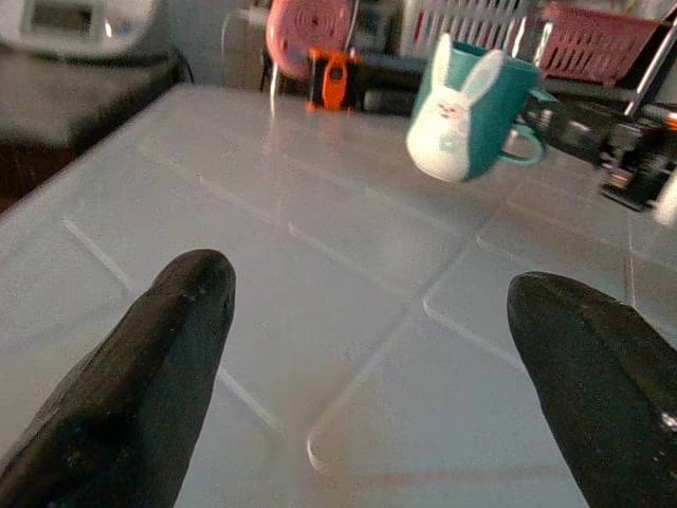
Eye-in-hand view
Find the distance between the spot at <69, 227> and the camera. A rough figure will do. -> 230 millimeters
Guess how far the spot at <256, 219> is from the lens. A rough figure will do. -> 272 millimeters
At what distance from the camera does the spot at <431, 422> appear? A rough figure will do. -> 145 millimeters
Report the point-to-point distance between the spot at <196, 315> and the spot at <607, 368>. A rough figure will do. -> 70 millimeters
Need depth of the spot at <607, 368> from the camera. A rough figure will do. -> 67 millimeters
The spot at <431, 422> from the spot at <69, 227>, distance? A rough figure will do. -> 212 millimeters
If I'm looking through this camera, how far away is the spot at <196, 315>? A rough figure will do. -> 75 millimeters
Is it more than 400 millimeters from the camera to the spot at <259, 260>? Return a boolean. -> False
